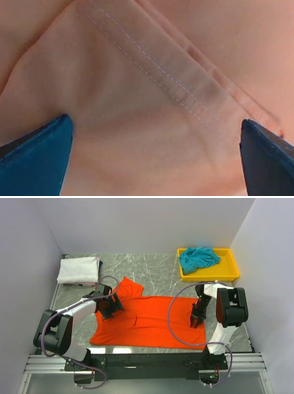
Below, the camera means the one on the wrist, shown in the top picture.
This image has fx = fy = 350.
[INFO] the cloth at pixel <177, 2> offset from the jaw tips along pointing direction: 0.04 meters
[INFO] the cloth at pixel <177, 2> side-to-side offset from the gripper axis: 0.01 meters right
